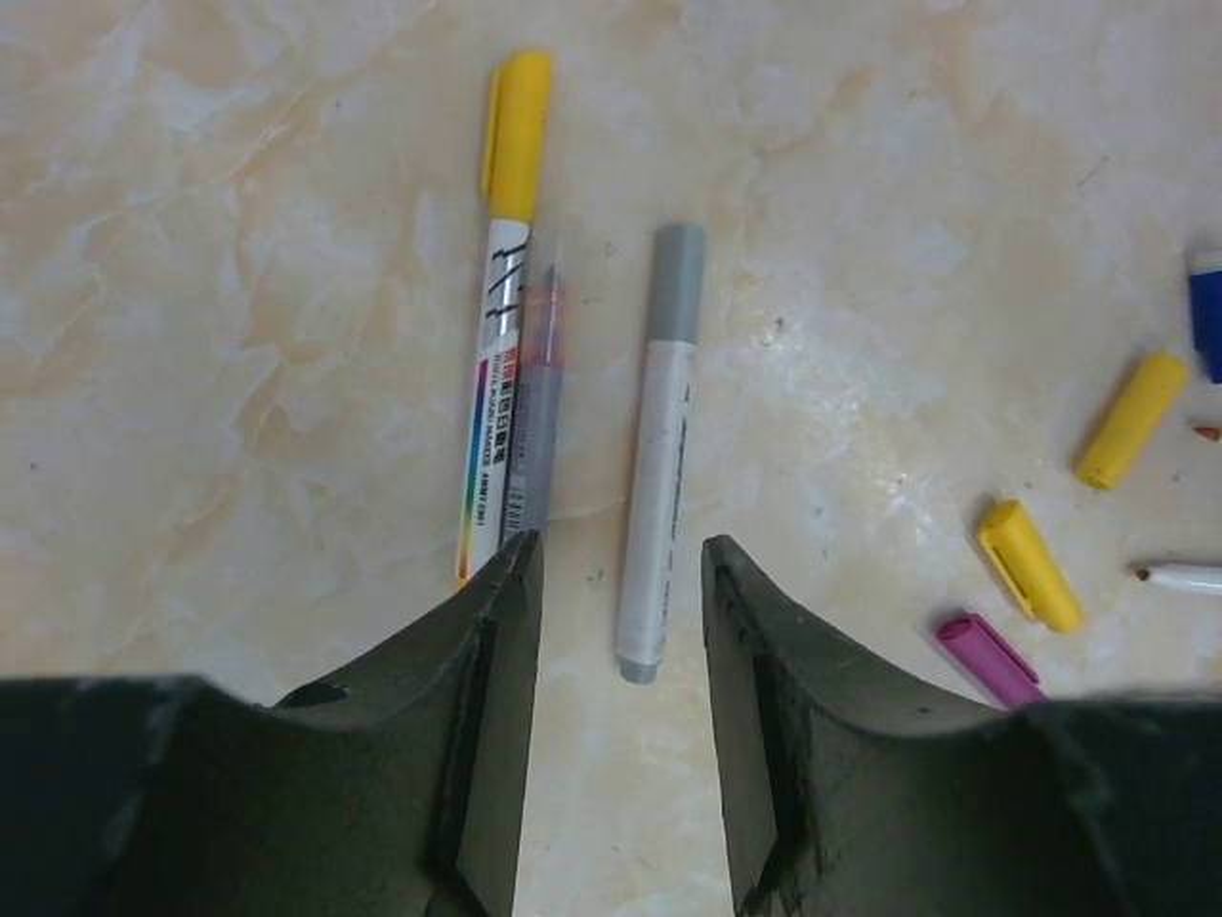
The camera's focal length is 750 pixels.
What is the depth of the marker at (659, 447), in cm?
19.9
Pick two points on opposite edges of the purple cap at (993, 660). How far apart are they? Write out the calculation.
Physical size ≈ 1.4 cm
Opposite edges: (976, 678), (1008, 646)
Size in pixels = √((1008 - 976)² + (678 - 646)²) = 45 px
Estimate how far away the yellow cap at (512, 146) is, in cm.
18.1
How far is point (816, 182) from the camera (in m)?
0.206
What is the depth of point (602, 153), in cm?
19.8
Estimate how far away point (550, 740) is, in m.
0.210
